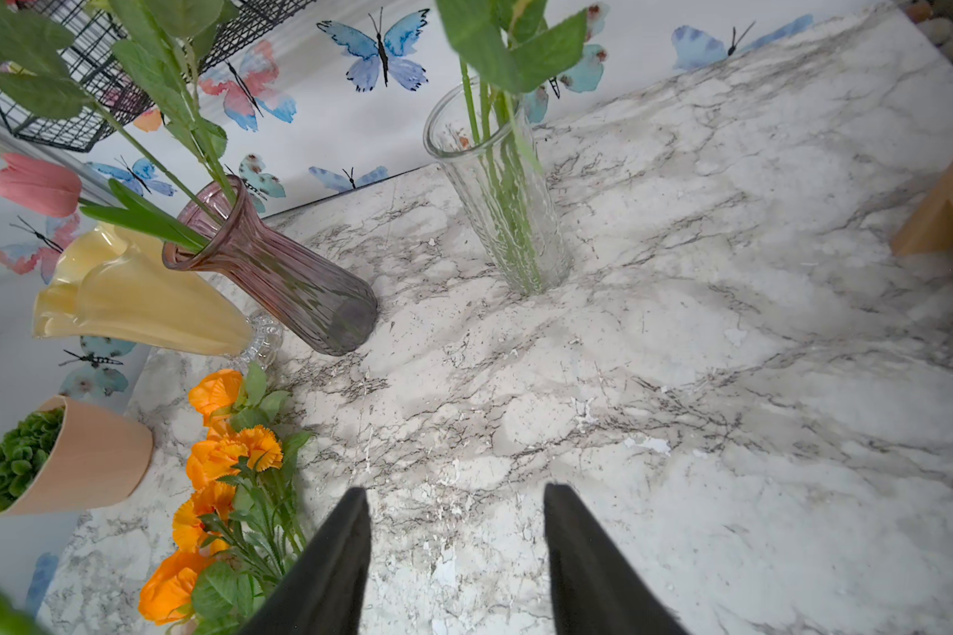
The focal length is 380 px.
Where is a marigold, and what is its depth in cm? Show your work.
Location: (171, 584)
Opposite edges: (151, 577), (191, 594)
Span in the image = sqrt((191 - 151)^2 + (594 - 577)^2) = 43 px
Actual span ≈ 4.6 cm
Distance from the camera = focal length * actual span / span in the image = 380 * 4.6 / 43 = 40.7 cm
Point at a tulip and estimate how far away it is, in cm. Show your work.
Location: (44, 186)
Opposite edges: (28, 207), (44, 160)
Span in the image = sqrt((44 - 28)^2 + (207 - 160)^2) = 50 px
Actual span ≈ 3.4 cm
Distance from the camera = focal length * actual span / span in the image = 380 * 3.4 / 50 = 25.8 cm
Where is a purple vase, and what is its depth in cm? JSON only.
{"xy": [312, 295], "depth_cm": 39.4}
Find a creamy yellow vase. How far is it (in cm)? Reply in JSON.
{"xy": [115, 293], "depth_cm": 37.0}
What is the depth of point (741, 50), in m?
0.438
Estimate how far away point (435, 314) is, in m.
0.452
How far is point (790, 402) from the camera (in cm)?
27.8
